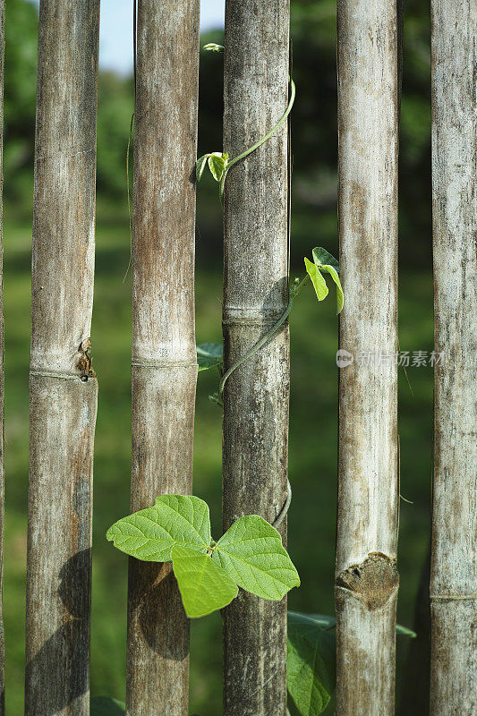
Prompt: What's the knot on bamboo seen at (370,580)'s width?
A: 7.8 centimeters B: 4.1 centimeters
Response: B

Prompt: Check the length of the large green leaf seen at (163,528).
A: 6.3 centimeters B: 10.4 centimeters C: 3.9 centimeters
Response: A

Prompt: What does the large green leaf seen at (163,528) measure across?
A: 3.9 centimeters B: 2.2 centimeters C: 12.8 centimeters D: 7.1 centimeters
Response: A

